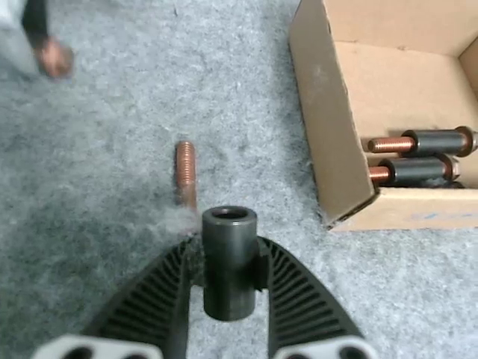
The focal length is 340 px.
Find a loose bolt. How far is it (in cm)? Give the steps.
Location: (184, 175)
Opposite edges: (174, 175), (196, 175)
Size in the image = 196 − 174 = 22 px
True size ≈ 1.1 cm
Depth = focal length × true size ÷ size in the image = 340 × 1.1 ÷ 22 = 17.0 cm
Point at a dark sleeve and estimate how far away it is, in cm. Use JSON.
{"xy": [229, 277], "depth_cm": 11.4}
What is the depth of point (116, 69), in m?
0.195
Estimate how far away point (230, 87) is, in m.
0.210
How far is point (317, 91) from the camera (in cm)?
19.2
